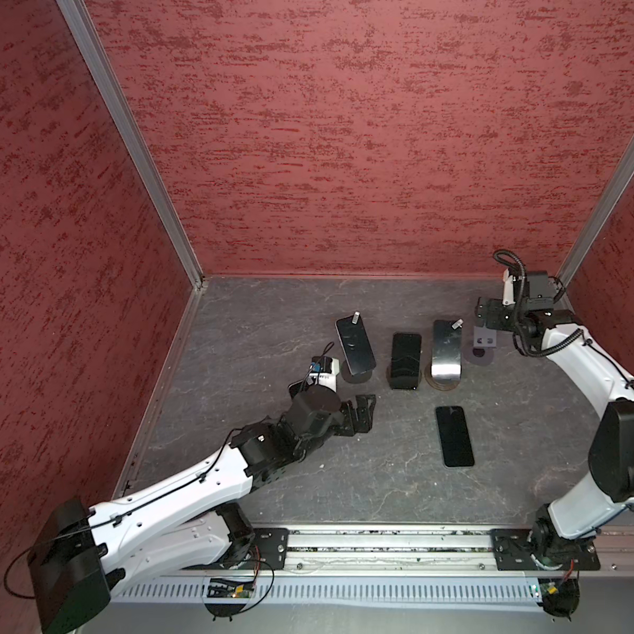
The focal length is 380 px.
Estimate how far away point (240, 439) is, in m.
0.552
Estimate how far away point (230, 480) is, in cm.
50.6
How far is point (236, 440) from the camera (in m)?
0.552
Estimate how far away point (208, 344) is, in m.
1.075
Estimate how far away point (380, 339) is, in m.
1.096
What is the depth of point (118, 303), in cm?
87.5
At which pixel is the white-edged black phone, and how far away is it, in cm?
(458, 451), 87.3 cm
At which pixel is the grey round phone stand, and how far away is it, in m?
(347, 374), 0.953 m
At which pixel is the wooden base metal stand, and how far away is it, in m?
(444, 382), 0.986 m
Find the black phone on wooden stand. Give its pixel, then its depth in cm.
(406, 354), 94.4 cm
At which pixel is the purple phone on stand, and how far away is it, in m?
(354, 339), 0.962 m
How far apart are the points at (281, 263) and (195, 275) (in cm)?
28.1
